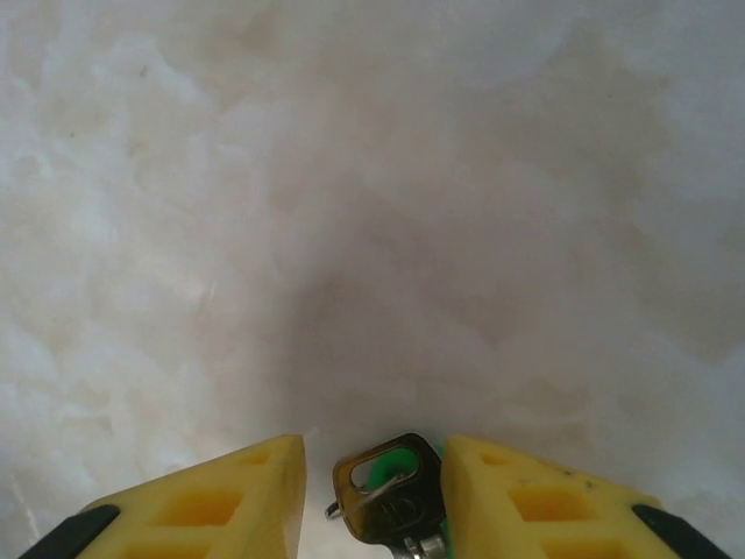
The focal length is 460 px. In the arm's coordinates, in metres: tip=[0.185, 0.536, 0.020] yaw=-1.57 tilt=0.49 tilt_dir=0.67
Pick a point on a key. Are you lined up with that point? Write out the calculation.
Key: pixel (390, 502)
Spot straight below the gripper: (383, 446)
Offset right in the image: about 0.002 m
Offset up in the image: about -0.012 m
Image right, in the arm's axes = (cos(yaw), sin(yaw)) = (cos(-1.57), sin(-1.57)) = (0.001, -1.000)
Image up, in the arm's axes = (-sin(yaw), cos(yaw)) = (1.000, 0.001)
Move = offset right * image right + offset up * image up = 0.002 * (0.001, -1.000) + (-0.012) * (1.000, 0.001) = (-0.012, -0.002) m
Goal = tip + move = (0.185, 0.536) + (-0.012, -0.002) = (0.173, 0.534) m
Length of the move = sqrt((-0.012)^2 + (-0.002)^2) = 0.012 m
Lined up (within 0.02 m)? 0.012 < 0.02, so yes
